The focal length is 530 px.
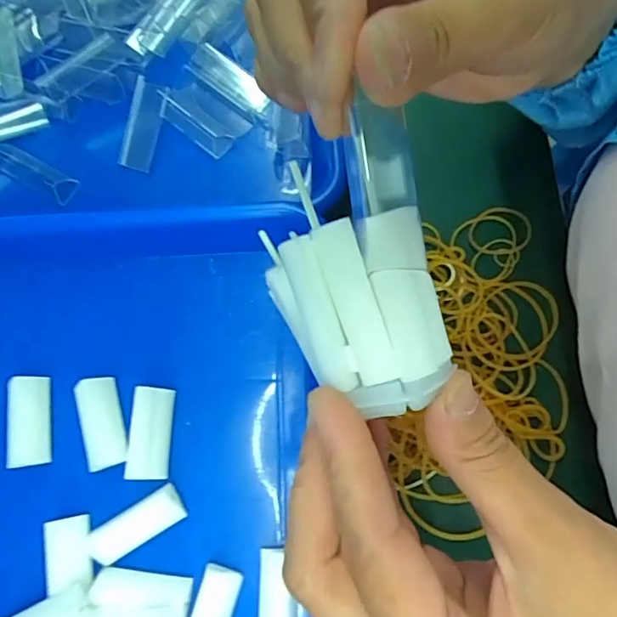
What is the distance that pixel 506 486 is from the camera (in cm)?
14.2

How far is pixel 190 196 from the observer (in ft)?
1.080

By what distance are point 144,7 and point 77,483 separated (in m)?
0.303

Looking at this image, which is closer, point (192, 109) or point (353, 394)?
point (353, 394)

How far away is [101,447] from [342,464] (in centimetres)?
18.4

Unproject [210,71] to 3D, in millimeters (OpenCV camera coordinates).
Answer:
(-62, -151, 335)

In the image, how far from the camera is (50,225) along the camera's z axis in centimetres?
29.1

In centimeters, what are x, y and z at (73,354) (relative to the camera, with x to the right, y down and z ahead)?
(-12.8, 2.5, 28.7)

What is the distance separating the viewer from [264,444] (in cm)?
27.4

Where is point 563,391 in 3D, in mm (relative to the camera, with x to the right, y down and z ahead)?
(133, 43, 276)

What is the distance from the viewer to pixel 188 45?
34.0 cm

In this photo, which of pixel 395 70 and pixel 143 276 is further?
pixel 143 276

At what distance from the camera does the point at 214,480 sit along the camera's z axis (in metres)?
0.269

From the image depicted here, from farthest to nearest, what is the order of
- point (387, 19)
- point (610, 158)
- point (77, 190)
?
1. point (77, 190)
2. point (610, 158)
3. point (387, 19)

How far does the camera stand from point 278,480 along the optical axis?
269mm

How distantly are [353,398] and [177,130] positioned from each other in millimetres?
250

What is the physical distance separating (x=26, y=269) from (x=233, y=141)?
14.2cm

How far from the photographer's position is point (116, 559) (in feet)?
0.848

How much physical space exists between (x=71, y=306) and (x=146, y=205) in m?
0.079

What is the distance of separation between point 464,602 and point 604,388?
11.4 centimetres

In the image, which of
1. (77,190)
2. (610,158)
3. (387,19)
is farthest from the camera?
(77,190)

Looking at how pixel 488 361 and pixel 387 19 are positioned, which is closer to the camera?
pixel 387 19

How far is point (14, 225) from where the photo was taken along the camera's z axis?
291 millimetres
